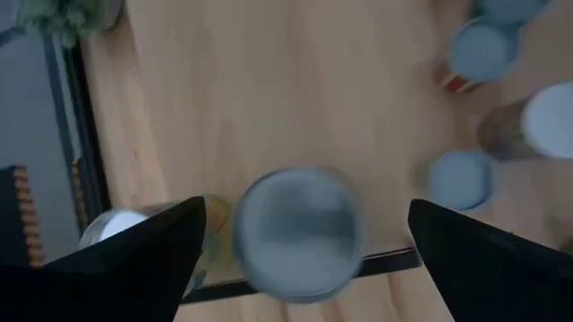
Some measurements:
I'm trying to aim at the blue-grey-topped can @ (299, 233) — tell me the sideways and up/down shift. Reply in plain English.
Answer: Needs 0.005 m to the left and 0.026 m down to point at the blue-grey-topped can @ (299, 233).
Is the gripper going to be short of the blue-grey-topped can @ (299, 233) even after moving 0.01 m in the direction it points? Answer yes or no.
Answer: yes
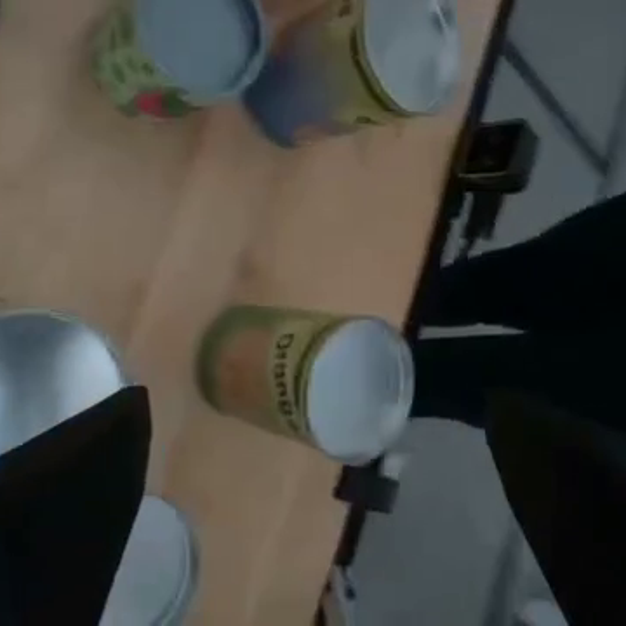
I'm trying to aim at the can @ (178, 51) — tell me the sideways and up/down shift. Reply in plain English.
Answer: Needs 0.053 m to the left and 0.081 m up to point at the can @ (178, 51).
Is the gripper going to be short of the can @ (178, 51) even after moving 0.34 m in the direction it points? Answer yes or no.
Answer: no
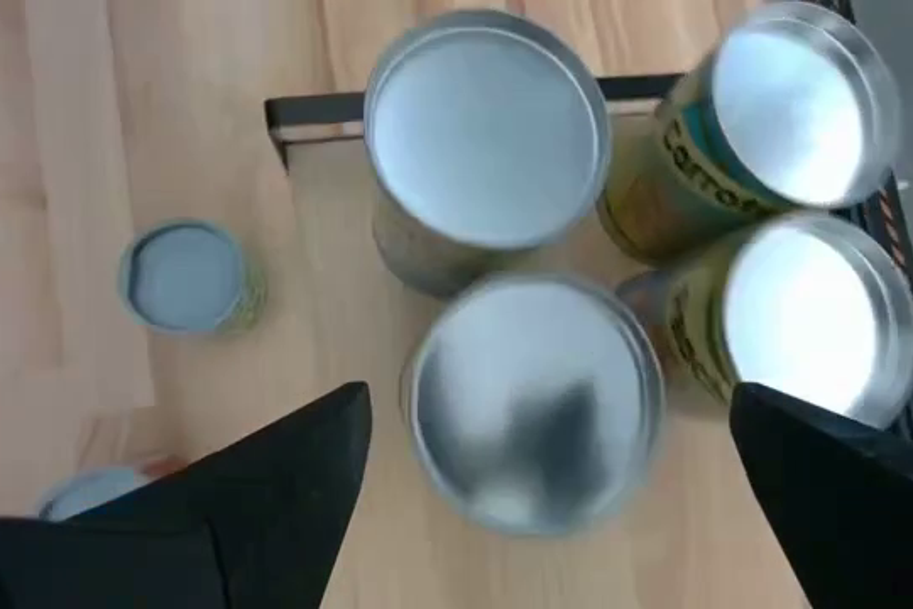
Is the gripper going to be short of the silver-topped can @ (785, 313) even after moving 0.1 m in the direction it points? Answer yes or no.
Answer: no
